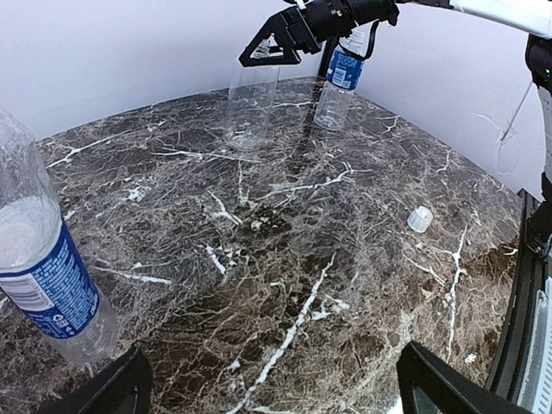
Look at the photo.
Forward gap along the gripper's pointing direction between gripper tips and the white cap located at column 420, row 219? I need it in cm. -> 28.1
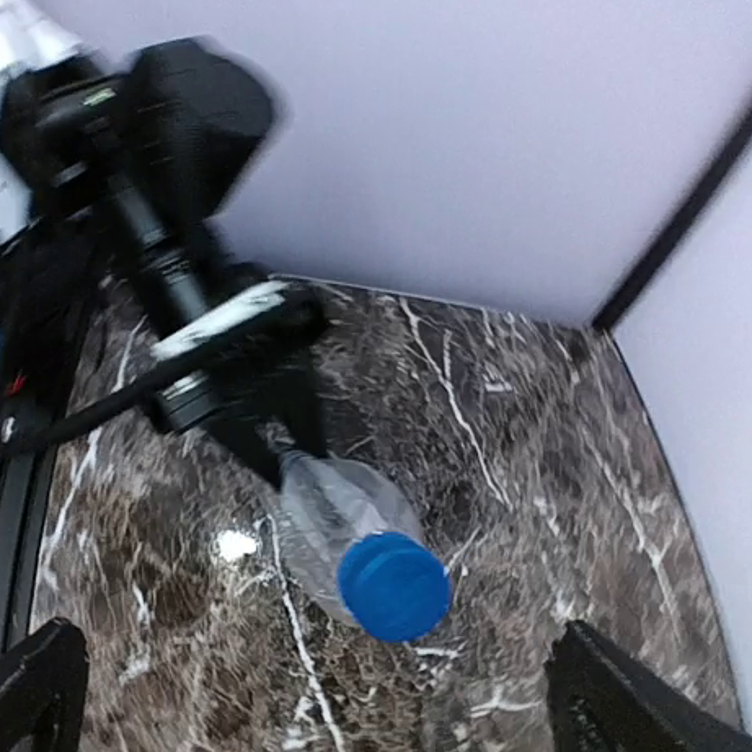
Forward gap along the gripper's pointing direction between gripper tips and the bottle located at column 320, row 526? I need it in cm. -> 10.4
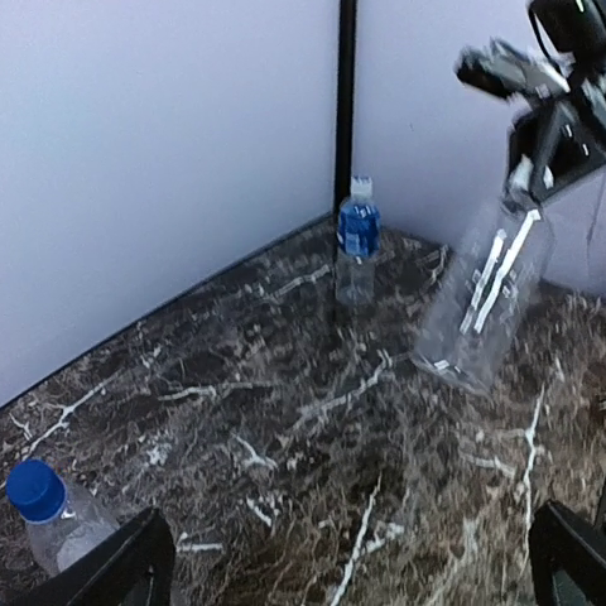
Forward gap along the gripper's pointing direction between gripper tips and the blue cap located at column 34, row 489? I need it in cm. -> 4.9
